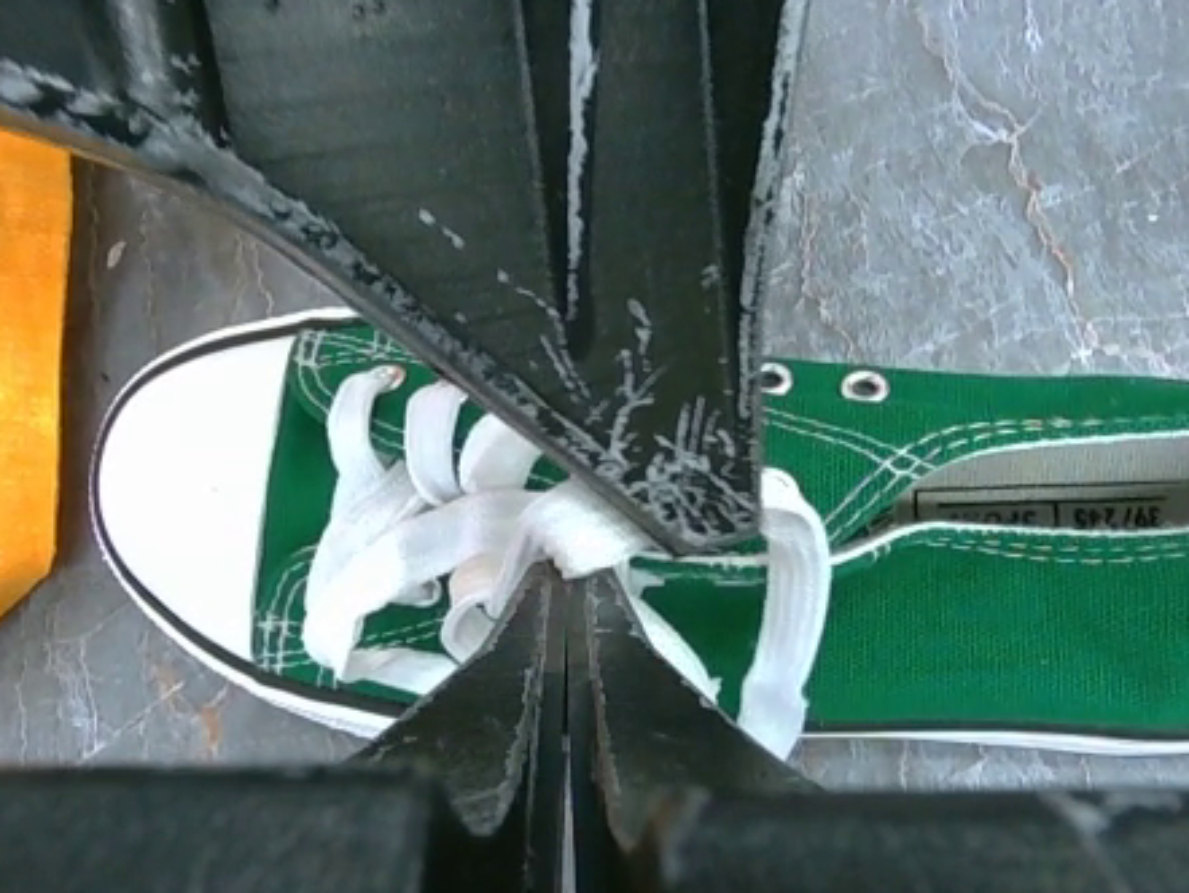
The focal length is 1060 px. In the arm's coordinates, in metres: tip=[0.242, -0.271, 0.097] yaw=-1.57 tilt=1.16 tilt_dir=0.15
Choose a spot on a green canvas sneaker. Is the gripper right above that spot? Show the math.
Green canvas sneaker: at (1047, 563)
Going straight down, the gripper lands at: (703, 634)
Gap right in the image ≈ 0.066 m
Gap up in the image ≈ 0.006 m
Image right, in the arm's axes = (cos(yaw), sin(yaw)) = (cos(-1.57), sin(-1.57)) = (0.001, -1.000)
Image up, in the arm's axes = (-sin(yaw), cos(yaw)) = (1.000, 0.001)
Move = gap right * image right + gap up * image up = 0.066 * (0.001, -1.000) + 0.006 * (1.000, 0.001) = (0.006, -0.066) m
New position = tip + move = (0.242, -0.271) + (0.006, -0.066) = (0.248, -0.337) m
Length of the move = sqrt(0.006^2 + (-0.066)^2) = 0.066 m
Lined up (within 0.02 m)? 0.066 >= 0.02, so no
